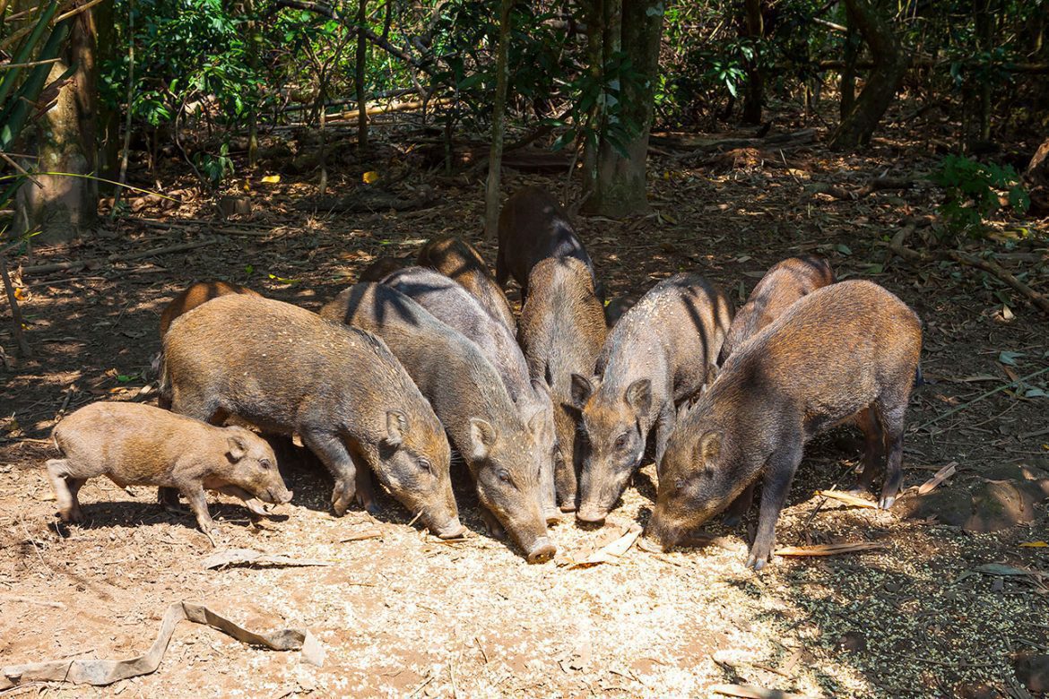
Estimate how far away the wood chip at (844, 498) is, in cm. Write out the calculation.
Edges: (819, 491), (878, 508)
Real span ≈ 36.2 cm
Span in the image = √((878 - 819)² + (508 - 491)²) = 61 px
Focal length ≈ 960 px
Depth = focal length · real span / span in the image = 960 · 36.2 / 61 = 569.7 cm
